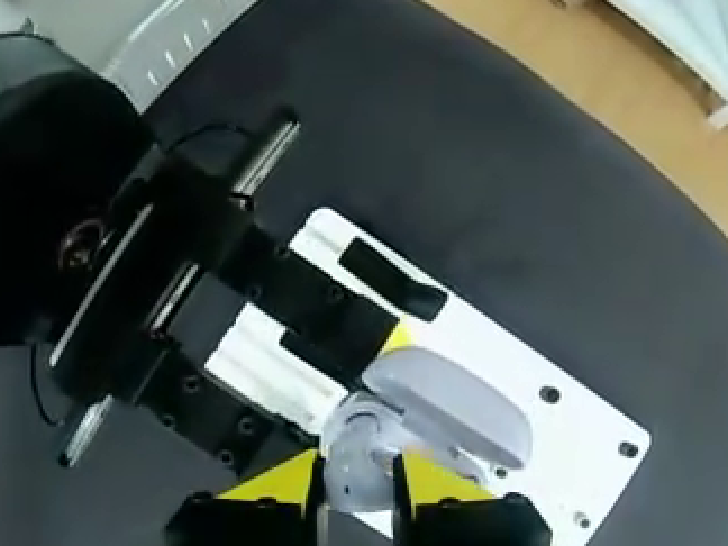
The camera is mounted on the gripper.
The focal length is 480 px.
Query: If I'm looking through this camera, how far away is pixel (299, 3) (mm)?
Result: 354 mm
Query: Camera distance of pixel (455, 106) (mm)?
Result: 338 mm
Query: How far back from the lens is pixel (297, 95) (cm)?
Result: 33.8 cm
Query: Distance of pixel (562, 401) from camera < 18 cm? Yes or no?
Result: No
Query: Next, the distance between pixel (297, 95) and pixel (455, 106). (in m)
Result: 0.118 m
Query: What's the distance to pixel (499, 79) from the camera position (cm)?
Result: 34.3 cm
